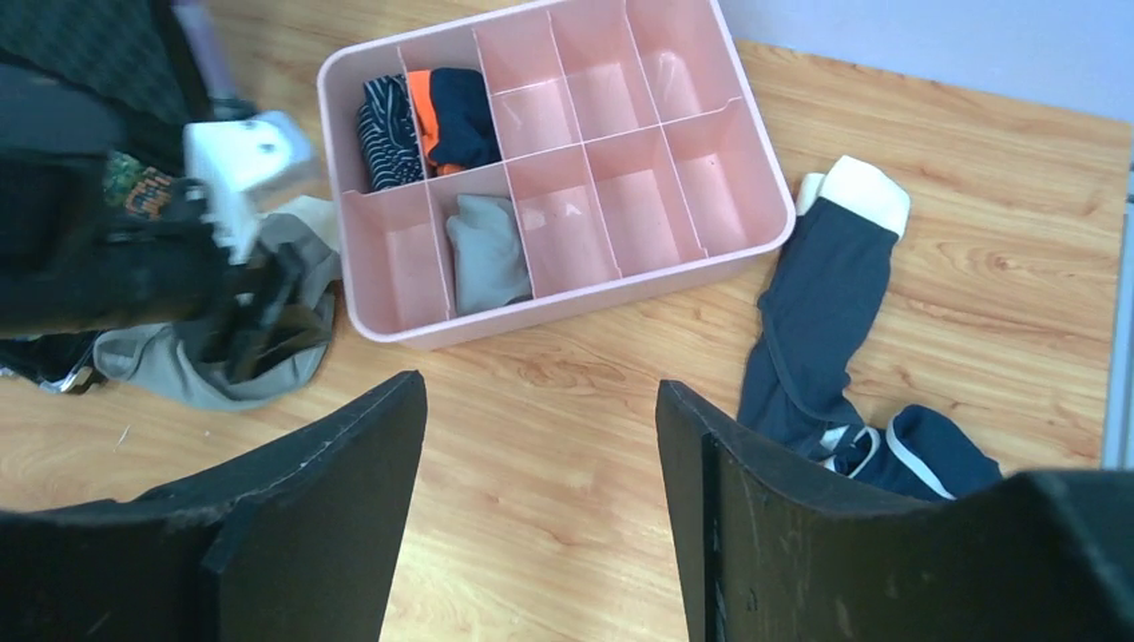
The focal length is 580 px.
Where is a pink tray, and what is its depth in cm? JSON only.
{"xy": [639, 177], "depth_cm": 48.2}
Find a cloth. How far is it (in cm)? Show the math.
Location: (494, 281)
Edges: (455, 256), (522, 247)
Span in the image = √((522 − 455)² + (256 − 247)²) = 68 px
Physical span ≈ 5.0 cm
Depth = focal length × physical span ÷ span in the image = 580 × 5.0 ÷ 68 = 42.6 cm
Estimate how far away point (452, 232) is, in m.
0.432
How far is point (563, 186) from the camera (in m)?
0.478
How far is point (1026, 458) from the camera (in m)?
0.411
